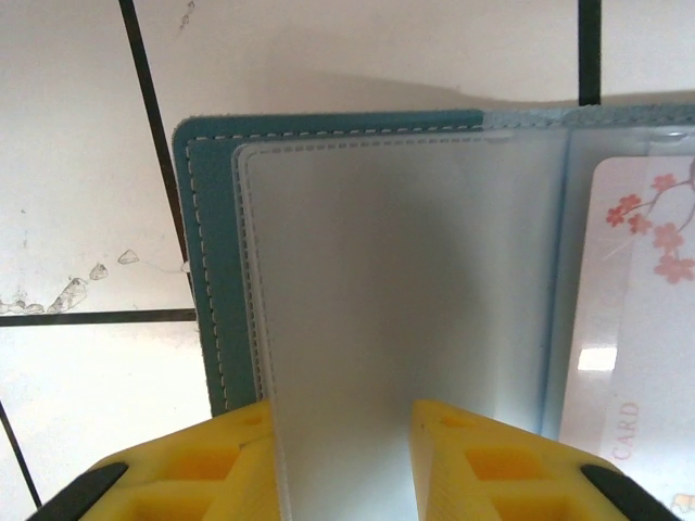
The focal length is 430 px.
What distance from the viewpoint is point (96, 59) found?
11.0cm

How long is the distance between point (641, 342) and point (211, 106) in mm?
113

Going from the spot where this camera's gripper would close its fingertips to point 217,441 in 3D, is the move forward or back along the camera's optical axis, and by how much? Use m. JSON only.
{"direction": "back", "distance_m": 0.023}

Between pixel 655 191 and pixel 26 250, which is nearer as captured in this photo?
pixel 655 191

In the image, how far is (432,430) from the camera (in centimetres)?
7.5

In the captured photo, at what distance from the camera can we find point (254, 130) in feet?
0.29

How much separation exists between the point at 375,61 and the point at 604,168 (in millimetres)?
52

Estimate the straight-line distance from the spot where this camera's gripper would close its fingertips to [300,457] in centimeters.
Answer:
2.1

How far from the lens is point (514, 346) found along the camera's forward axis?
0.343 feet

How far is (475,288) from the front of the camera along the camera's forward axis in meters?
0.10

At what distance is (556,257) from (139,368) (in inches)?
5.00

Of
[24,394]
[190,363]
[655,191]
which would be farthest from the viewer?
[24,394]

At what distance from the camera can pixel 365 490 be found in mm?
112

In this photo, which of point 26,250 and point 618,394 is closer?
point 618,394

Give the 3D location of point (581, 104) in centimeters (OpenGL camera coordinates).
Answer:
(4.7, 3.2, -8.5)

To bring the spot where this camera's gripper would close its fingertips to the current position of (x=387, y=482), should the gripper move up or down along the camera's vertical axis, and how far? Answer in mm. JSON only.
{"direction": "down", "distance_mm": 24}

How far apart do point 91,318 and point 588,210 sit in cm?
14.5

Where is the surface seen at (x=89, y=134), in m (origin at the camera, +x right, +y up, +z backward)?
(-0.070, 0.036, -0.117)

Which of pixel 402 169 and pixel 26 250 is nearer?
pixel 402 169

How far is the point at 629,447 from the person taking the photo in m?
0.10

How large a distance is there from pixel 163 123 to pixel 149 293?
50 millimetres

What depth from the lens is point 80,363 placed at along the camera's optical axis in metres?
0.14

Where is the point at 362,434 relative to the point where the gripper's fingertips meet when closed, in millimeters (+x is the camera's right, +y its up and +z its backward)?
(3, -9, -13)

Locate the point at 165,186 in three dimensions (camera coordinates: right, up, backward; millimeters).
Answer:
(-49, 21, -116)

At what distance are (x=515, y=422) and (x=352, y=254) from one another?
62 mm

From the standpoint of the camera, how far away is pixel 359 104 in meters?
0.10

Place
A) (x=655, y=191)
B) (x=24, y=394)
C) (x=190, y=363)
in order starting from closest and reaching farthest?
1. (x=655, y=191)
2. (x=190, y=363)
3. (x=24, y=394)
